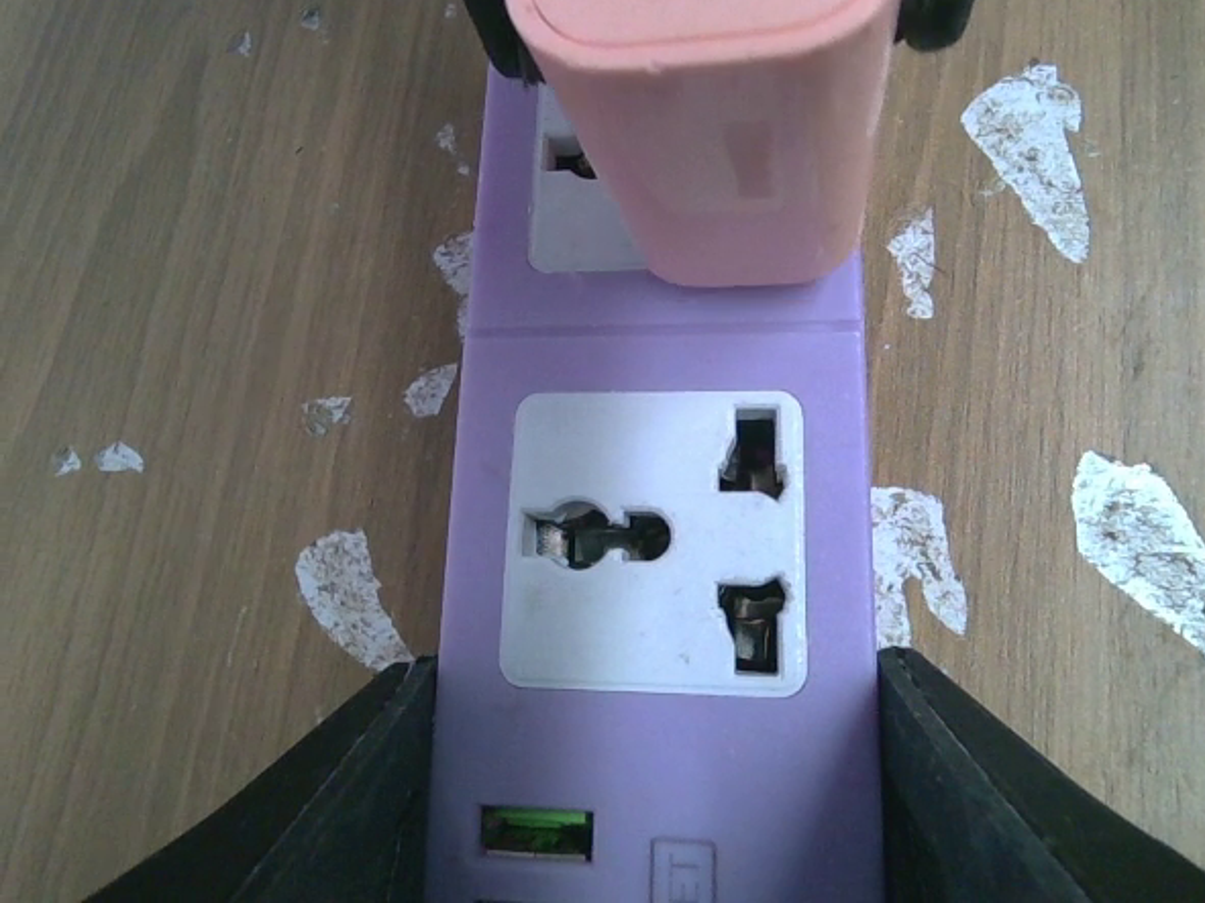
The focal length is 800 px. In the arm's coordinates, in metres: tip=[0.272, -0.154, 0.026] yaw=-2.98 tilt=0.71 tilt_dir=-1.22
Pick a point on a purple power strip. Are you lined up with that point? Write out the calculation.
Purple power strip: at (726, 800)
Going straight down, the gripper lands at: (655, 709)
Error right in the image ≈ 0.009 m
Error up in the image ≈ -0.008 m
Image right, in the arm's axes = (cos(yaw), sin(yaw)) = (cos(-2.98), sin(-2.98)) = (-0.987, -0.161)
Image up, in the arm's axes = (-sin(yaw), cos(yaw)) = (0.161, -0.987)
Move = error right × image right + error up × image up = 0.009 × (-0.987, -0.161) + (-0.008) × (0.161, -0.987) = (-0.010, 0.006) m
New position = tip + move = (0.272, -0.154) + (-0.010, 0.006) = (0.262, -0.148) m
Distance to move = √((-0.010)² + 0.006²) = 0.012 m
Lined up (within 0.02 m)? 0.012 < 0.02, so yes
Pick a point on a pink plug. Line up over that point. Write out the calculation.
Pink plug: at (714, 56)
Going straight down, the gripper lands at: (655, 709)
Error right in the image ≈ 0.014 m
Error up in the image ≈ 0.046 m
Image right, in the arm's axes = (cos(yaw), sin(yaw)) = (cos(-2.98), sin(-2.98)) = (-0.987, -0.161)
Image up, in the arm's axes = (-sin(yaw), cos(yaw)) = (0.161, -0.987)
Move = error right × image right + error up × image up = 0.014 × (-0.987, -0.161) + 0.046 × (0.161, -0.987) = (-0.006, -0.048) m
New position = tip + move = (0.272, -0.154) + (-0.006, -0.048) = (0.266, -0.202) m
Distance to move = √((-0.006)² + (-0.048)²) = 0.048 m
Lined up to begin with (within 0.02 m)? 0.048 ≥ 0.02, so no
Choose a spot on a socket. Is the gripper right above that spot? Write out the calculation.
Socket: at (655, 577)
Going straight down, the gripper lands at: (655, 709)
Error right in the image ≈ 0.002 m
Error up in the image ≈ 0.015 m
Image right, in the arm's axes = (cos(yaw), sin(yaw)) = (cos(-2.98), sin(-2.98)) = (-0.987, -0.161)
Image up, in the arm's axes = (-sin(yaw), cos(yaw)) = (0.161, -0.987)
Move = error right × image right + error up × image up = 0.002 × (-0.987, -0.161) + 0.015 × (0.161, -0.987) = (0.000, -0.015) m
New position = tip + move = (0.272, -0.154) + (0.000, -0.015) = (0.272, -0.169) m
Distance to move = √(0.000² + (-0.015)²) = 0.015 m
Lined up (within 0.02 m)? 0.015 < 0.02, so yes
